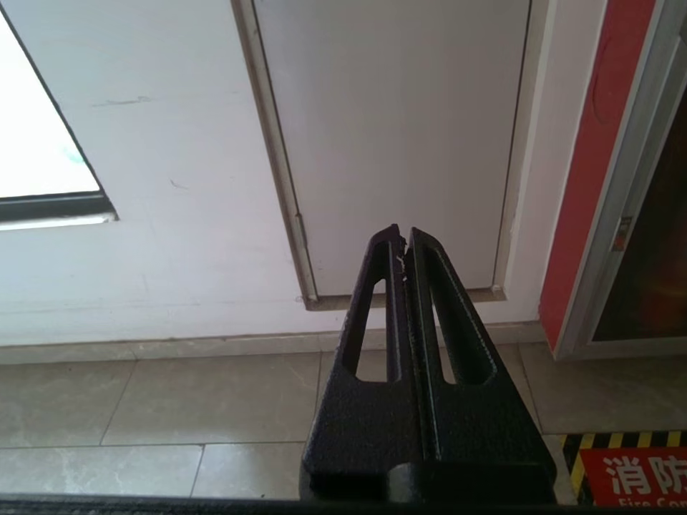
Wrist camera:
- Estimate how far from the lens the spot at (233,415) is. Report lengths in m.
- 1.33 m
- What's the length of the vector from the spot at (323,243) to the spot at (184,489), in m?
- 0.74 m
- is there a plain white panel here
Reply YES or NO.
- YES
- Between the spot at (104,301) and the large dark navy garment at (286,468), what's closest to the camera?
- This photo doesn't show any large dark navy garment.
